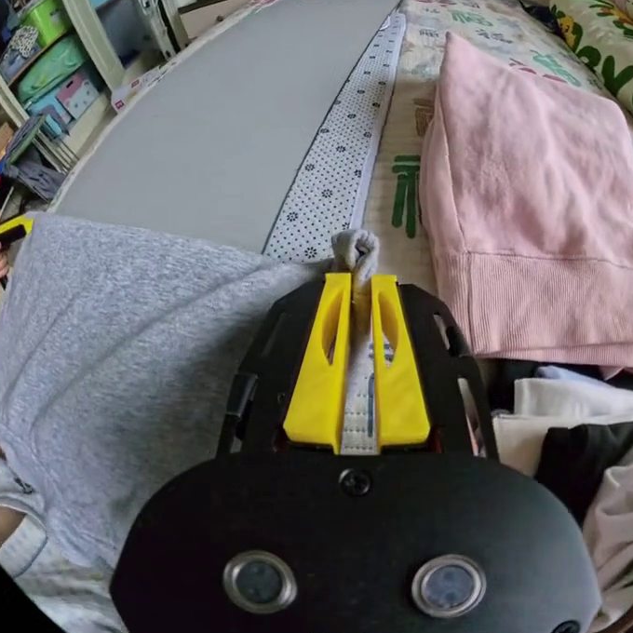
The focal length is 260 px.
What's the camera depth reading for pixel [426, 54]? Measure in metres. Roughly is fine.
roughly 0.35 m
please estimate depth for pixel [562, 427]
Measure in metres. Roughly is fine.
roughly 0.12 m
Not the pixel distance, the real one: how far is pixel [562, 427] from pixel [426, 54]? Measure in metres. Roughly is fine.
roughly 0.70 m
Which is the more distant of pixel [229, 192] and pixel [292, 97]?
pixel [292, 97]
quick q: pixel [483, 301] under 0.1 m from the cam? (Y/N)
N
